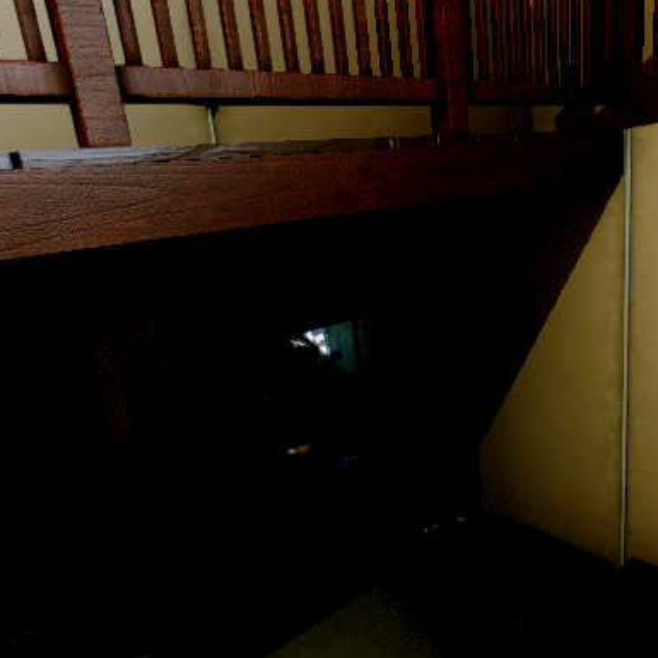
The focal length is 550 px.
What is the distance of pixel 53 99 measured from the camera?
1.22 metres

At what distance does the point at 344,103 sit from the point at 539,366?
6.77 feet

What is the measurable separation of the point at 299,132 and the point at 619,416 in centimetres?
235

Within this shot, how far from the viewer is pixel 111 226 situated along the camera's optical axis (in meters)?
1.27

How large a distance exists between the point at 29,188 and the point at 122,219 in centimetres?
19

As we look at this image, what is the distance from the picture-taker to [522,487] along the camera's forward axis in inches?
134

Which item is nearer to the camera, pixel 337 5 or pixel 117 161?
pixel 117 161

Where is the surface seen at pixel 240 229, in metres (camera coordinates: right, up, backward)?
(-0.48, 0.53, -3.03)

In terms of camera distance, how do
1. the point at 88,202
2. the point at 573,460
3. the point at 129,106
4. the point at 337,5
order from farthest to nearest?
the point at 573,460, the point at 129,106, the point at 337,5, the point at 88,202

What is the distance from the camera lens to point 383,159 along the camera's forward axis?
1705mm

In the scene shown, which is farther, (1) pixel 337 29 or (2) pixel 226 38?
(1) pixel 337 29

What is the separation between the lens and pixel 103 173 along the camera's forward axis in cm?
125

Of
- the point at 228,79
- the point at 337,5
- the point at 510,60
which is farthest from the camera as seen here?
the point at 510,60

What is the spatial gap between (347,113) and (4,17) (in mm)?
1787

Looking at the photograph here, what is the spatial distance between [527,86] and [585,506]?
2.29 meters

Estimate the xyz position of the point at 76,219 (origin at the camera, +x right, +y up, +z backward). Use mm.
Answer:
(-549, 235, -1225)

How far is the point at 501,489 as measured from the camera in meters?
3.55

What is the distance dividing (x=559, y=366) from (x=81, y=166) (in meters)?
2.61

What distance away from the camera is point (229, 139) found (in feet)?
9.82

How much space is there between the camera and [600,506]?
2973 millimetres

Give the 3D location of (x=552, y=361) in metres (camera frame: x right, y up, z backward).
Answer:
(1.26, -0.19, -3.03)

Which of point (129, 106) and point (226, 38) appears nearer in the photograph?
point (226, 38)

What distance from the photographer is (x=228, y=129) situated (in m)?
2.98
